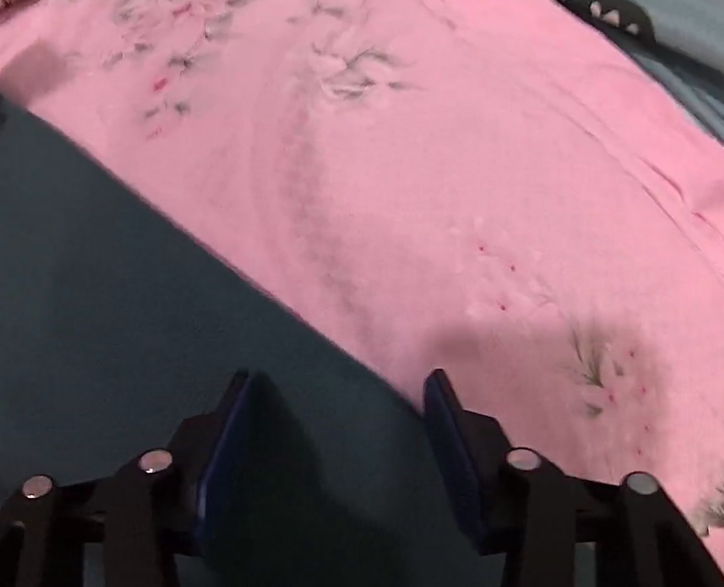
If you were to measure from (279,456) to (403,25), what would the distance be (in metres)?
0.234

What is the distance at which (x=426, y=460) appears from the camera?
0.122 metres

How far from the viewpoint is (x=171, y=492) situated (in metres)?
0.067

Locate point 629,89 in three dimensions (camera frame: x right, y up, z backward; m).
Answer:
(0.167, 0.122, -0.197)

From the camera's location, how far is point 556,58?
20.8 centimetres

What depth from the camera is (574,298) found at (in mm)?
149

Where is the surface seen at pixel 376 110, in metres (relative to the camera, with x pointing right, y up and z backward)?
(0.007, 0.084, -0.181)

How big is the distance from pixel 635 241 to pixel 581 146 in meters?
0.057

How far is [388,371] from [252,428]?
0.152 feet

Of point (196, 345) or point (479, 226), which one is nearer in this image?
point (196, 345)

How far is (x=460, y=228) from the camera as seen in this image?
0.157 metres

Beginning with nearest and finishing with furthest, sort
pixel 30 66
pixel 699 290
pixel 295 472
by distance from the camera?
pixel 295 472, pixel 699 290, pixel 30 66

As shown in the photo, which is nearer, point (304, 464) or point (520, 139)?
point (304, 464)

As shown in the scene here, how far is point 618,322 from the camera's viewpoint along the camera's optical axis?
146mm

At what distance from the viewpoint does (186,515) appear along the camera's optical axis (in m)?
0.062

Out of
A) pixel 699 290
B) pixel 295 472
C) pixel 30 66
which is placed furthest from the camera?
pixel 30 66

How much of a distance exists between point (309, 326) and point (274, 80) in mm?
129

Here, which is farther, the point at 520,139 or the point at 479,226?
the point at 520,139

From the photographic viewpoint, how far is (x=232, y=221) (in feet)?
0.494

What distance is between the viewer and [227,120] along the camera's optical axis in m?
0.173

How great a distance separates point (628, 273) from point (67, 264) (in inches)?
9.16

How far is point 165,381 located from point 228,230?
6.0 centimetres

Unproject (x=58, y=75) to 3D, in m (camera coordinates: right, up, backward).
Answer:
(-0.191, 0.137, -0.186)
